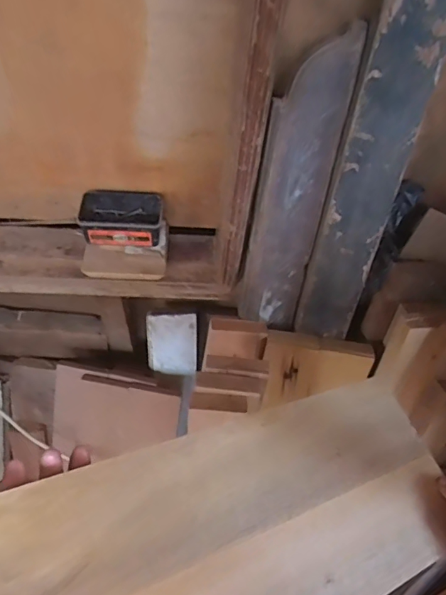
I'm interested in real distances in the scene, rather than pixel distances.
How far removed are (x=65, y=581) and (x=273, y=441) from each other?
0.765ft

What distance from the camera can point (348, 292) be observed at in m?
0.81

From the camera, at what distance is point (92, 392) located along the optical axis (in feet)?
3.30

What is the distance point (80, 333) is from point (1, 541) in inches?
29.31

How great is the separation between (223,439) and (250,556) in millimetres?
108

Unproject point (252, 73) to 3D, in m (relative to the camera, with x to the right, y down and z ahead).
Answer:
(0.034, -0.258, 0.544)

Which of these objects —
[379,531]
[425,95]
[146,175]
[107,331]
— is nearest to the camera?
[379,531]

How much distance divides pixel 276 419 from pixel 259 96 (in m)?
0.38

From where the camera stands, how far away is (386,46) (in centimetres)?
55.5

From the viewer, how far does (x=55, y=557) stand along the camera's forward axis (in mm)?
360

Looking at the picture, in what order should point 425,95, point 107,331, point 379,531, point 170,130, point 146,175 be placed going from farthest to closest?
point 107,331 → point 146,175 → point 170,130 → point 425,95 → point 379,531

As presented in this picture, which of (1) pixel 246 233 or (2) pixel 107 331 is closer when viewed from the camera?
(1) pixel 246 233

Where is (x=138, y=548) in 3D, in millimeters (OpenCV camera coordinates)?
(-68, 203, 381)

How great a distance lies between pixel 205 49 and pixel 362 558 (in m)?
0.64

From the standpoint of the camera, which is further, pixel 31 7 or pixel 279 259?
pixel 279 259

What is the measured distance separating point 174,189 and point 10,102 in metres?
0.29

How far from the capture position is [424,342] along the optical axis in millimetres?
774

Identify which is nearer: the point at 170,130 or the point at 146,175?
the point at 170,130

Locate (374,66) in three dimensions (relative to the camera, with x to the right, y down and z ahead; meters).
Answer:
(0.184, -0.281, 0.575)

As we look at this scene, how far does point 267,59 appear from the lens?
1.719 ft

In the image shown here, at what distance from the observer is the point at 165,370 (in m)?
1.07

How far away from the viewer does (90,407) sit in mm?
1016

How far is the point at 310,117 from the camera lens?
0.64m
